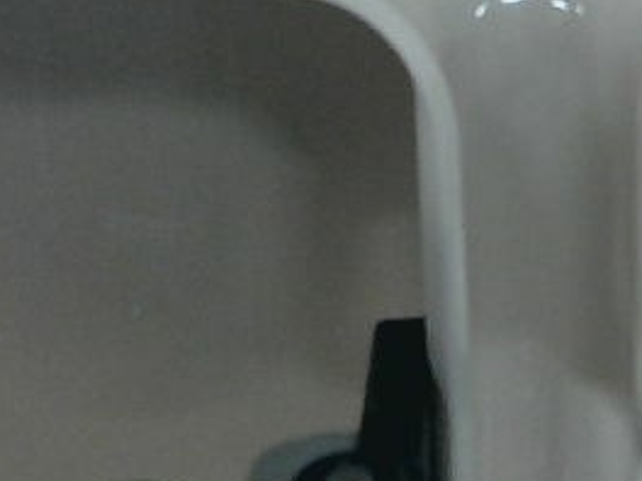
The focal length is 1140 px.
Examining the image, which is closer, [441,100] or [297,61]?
[441,100]

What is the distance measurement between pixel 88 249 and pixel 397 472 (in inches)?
4.87

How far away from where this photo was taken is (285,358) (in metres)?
0.238

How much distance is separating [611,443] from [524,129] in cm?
4.5

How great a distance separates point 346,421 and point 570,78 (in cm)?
11.4

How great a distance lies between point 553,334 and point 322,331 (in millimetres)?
84

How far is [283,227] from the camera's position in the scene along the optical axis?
8.87 inches

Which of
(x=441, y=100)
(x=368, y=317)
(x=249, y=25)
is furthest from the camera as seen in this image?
(x=368, y=317)

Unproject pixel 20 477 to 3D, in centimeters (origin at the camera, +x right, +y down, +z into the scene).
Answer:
(-6.1, 4.8, 25.2)

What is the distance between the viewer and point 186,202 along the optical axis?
223 millimetres

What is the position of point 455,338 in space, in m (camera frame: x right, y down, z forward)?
(0.018, 0.013, 0.151)

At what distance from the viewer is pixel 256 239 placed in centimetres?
22.7

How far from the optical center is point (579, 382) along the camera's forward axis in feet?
0.518

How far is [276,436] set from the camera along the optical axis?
24.7 centimetres

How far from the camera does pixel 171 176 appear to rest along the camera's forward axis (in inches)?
8.70

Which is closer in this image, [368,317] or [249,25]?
[249,25]

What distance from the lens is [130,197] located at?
223 millimetres

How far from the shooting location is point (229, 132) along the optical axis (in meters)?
0.217

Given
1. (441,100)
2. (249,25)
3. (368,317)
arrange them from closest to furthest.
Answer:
(441,100) → (249,25) → (368,317)

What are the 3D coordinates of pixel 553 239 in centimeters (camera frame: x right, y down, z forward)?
(3.2, 0.0, 15.5)

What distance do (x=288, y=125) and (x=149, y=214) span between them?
32 mm

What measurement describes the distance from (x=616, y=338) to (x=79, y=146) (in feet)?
0.364

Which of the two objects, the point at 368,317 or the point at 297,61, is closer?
the point at 297,61
